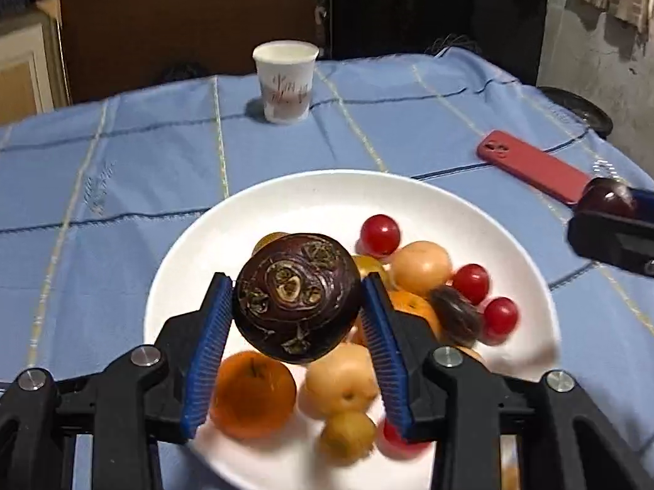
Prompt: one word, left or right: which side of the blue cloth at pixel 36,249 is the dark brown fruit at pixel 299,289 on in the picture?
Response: Right.

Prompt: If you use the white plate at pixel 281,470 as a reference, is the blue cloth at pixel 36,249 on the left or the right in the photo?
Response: Left.

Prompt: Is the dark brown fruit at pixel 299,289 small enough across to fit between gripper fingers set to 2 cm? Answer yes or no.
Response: No.

